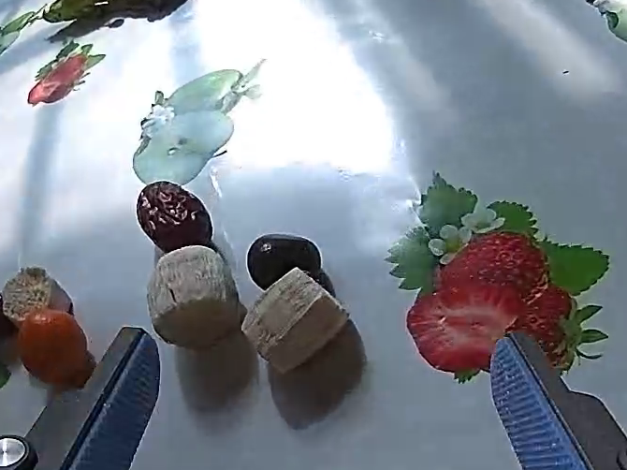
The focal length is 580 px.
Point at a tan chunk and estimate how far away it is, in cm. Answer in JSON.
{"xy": [297, 316], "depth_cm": 18.4}
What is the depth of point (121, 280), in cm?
25.3
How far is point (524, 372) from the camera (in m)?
0.098
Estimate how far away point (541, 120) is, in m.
0.236
